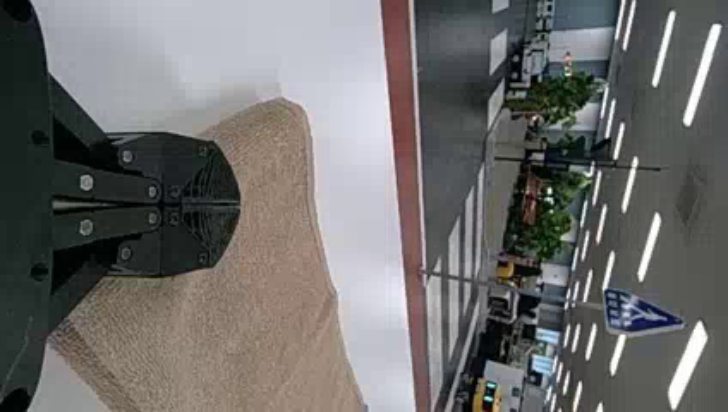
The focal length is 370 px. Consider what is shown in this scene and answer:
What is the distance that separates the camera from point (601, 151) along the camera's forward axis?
5.768 metres

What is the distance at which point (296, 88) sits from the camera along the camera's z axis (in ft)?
0.955

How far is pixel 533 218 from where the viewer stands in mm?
10676

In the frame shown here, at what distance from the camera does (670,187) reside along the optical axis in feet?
17.585

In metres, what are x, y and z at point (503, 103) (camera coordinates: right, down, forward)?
(3.023, -2.179, 8.021)

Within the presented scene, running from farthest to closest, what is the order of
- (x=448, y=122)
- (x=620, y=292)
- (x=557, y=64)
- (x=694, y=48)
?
(x=557, y=64) > (x=694, y=48) > (x=448, y=122) > (x=620, y=292)

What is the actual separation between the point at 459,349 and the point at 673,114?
495.5cm

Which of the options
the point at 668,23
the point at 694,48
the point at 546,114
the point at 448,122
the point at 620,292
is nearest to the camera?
the point at 620,292

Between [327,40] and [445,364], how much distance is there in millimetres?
5754

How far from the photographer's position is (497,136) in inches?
274.50

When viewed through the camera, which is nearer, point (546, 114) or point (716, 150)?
point (716, 150)

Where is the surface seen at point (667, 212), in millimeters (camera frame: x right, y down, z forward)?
(4430, 111, 5383)

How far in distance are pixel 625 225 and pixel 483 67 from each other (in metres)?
4.630

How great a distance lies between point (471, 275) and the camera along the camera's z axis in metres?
6.384

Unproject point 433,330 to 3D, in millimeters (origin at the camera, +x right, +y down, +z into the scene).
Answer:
(848, 1544, 4542)

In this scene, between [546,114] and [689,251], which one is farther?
[546,114]

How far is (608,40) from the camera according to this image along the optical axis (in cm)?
1153.4

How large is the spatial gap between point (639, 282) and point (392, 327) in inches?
285.07

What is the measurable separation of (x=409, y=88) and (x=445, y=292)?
2.923 meters

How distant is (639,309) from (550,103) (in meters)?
6.287

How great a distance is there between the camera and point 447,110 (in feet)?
13.017

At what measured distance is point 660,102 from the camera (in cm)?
637.1
